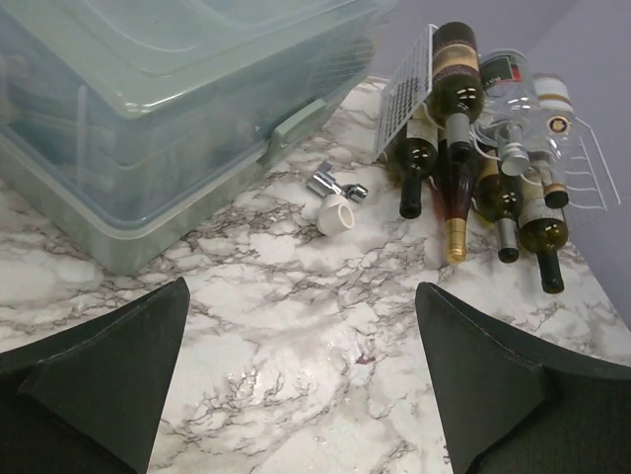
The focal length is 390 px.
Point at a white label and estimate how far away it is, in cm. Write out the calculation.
Pixel: (419, 128)
Edges: (407, 125), (437, 137)
Span in pixels = √((437 - 407)² + (137 - 125)²) = 32 px
True span ≈ 4.7 cm
Distance = focal length × true span / span in pixels = 390 × 4.7 / 32 = 57.3 cm
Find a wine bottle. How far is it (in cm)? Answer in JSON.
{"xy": [498, 192], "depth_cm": 62.8}
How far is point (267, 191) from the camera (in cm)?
49.8
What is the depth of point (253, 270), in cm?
43.2
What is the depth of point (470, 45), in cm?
55.9
